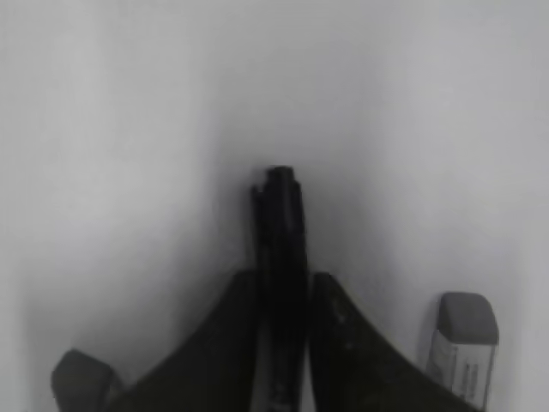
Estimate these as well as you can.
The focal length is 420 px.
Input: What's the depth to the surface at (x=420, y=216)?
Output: 12.6 centimeters
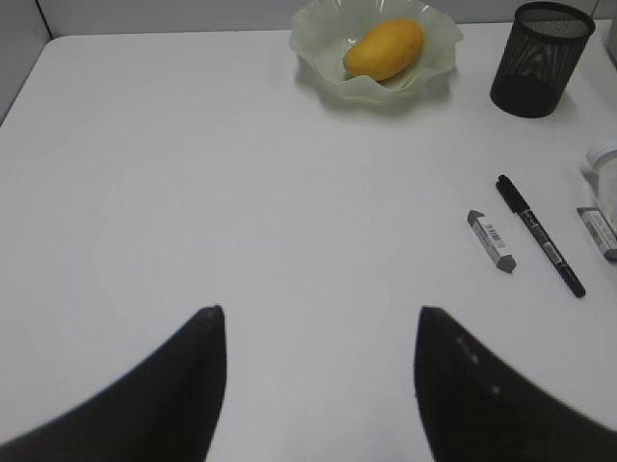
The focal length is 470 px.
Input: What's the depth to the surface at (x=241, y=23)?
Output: 66.9 centimeters
